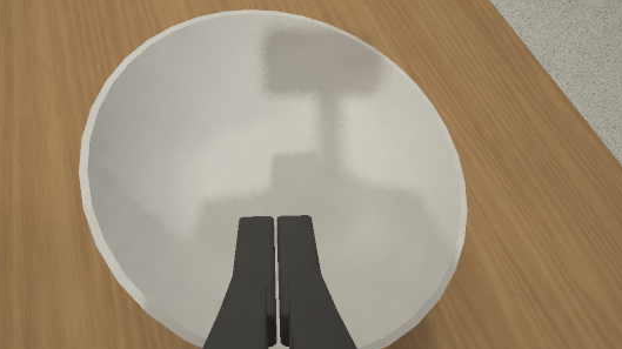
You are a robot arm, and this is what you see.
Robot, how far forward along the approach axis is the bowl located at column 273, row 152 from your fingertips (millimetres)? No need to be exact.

91

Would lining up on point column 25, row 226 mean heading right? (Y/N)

N

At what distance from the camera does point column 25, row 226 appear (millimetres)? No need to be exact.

163

